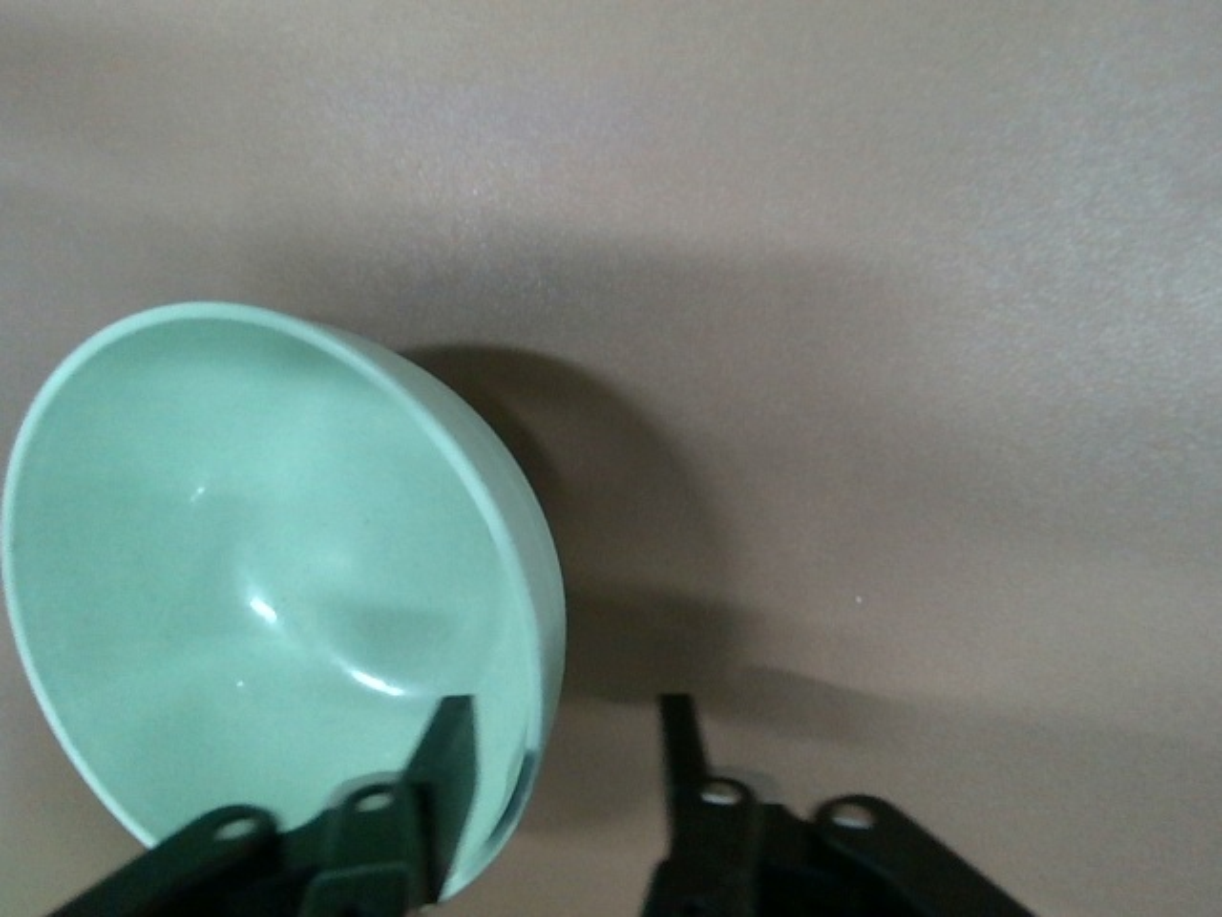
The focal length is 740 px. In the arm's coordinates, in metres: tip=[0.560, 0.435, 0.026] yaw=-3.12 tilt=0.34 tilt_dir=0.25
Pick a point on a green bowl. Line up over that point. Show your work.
Green bowl: pixel (273, 543)
Going straight down, the gripper lands at: (567, 730)
Error right in the image ≈ -0.086 m
Error up in the image ≈ 0.033 m
Image right, in the arm's axes = (cos(yaw), sin(yaw)) = (cos(-3.12), sin(-3.12)) = (-1.000, -0.022)
Image up, in the arm's axes = (-sin(yaw), cos(yaw)) = (0.022, -1.000)
Move = error right * image right + error up * image up = -0.086 * (-1.000, -0.022) + 0.033 * (0.022, -1.000) = (0.087, -0.031) m
New position = tip + move = (0.560, 0.435) + (0.087, -0.031) = (0.647, 0.404) m
Length of the move = sqrt(0.087^2 + (-0.031)^2) = 0.092 m
Lined up before moving (within 0.02 m)? 0.092 >= 0.02, so no
